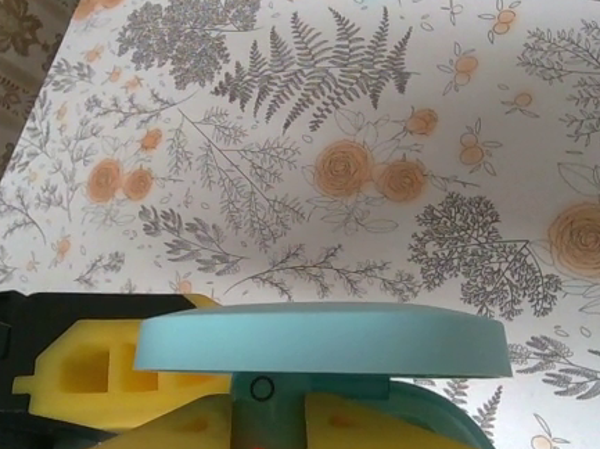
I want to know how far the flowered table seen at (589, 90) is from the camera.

0.305 m.

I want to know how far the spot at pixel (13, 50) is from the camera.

0.570 m.

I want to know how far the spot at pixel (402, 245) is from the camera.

0.325 m.

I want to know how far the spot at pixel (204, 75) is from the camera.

0.435 m.

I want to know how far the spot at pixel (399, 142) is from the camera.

0.345 m.

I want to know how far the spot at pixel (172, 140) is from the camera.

0.430 m.

